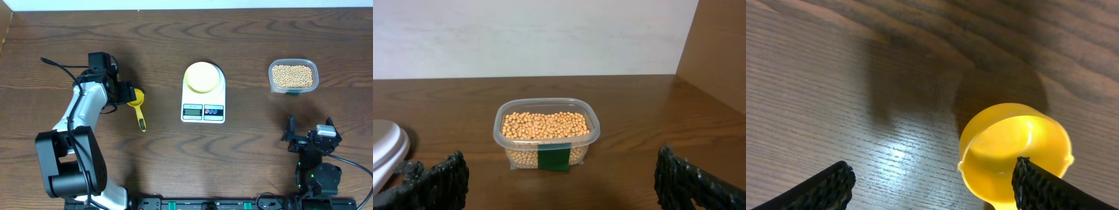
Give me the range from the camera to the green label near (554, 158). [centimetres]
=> 27.8 cm.
